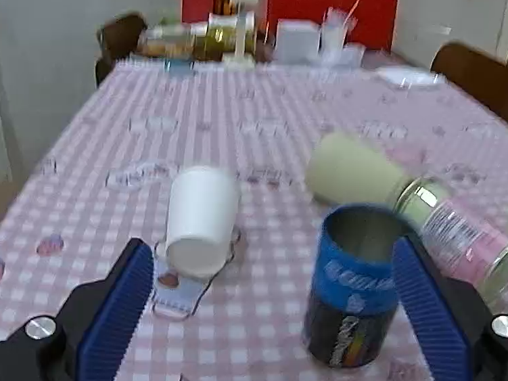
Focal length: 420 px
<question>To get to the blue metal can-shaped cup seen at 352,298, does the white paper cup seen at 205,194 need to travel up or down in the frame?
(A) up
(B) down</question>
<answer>(B) down</answer>
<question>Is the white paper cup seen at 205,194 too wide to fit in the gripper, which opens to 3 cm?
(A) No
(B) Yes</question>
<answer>(B) Yes</answer>
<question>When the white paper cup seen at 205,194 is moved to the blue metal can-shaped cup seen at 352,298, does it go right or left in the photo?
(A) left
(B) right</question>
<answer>(B) right</answer>
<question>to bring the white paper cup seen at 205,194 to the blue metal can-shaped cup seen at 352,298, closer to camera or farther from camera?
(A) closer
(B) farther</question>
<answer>(A) closer</answer>
